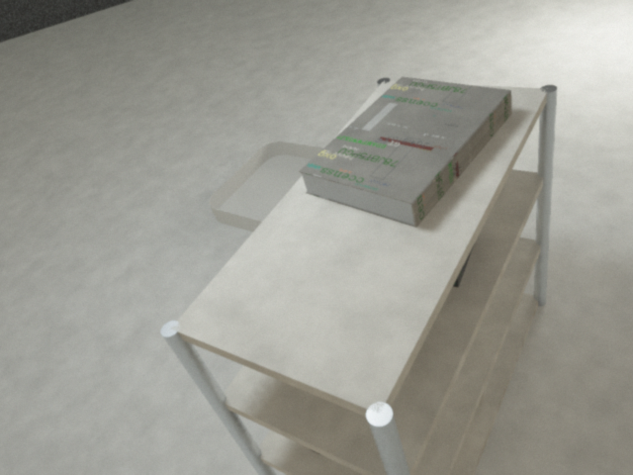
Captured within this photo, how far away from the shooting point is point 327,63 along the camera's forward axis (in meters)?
1.989

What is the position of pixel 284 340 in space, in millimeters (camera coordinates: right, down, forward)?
(-31, 99, 520)

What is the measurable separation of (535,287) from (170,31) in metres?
2.350

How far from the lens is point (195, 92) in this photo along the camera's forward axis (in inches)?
82.21

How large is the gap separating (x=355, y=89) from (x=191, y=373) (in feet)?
4.509

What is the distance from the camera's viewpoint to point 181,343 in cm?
57.2

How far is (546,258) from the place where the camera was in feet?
3.030

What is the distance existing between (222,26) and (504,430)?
7.507ft

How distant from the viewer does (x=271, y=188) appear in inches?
58.47

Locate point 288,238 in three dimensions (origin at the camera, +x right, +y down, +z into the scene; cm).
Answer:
(-3.3, 0.2, 62.9)

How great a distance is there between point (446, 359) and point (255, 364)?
23.7 centimetres

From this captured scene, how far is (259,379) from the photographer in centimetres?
66.8

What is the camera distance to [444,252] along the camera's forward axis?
55.4cm

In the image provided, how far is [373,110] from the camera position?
0.727 meters

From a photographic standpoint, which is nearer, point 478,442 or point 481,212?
point 481,212

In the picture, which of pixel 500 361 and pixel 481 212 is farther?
pixel 500 361

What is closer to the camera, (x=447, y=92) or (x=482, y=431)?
(x=447, y=92)
